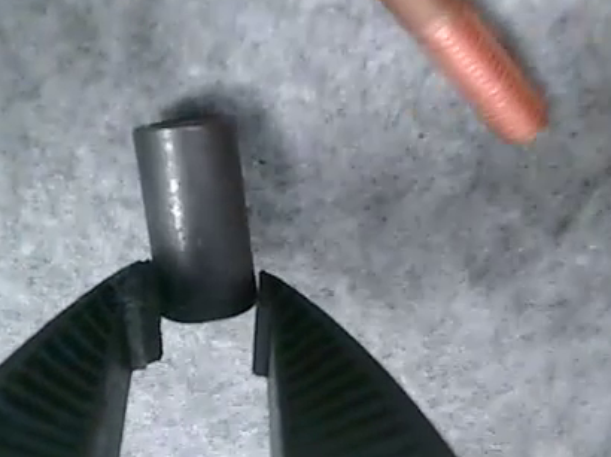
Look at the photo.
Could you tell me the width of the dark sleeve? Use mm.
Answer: 17 millimetres.
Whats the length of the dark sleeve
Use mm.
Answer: 34 millimetres.
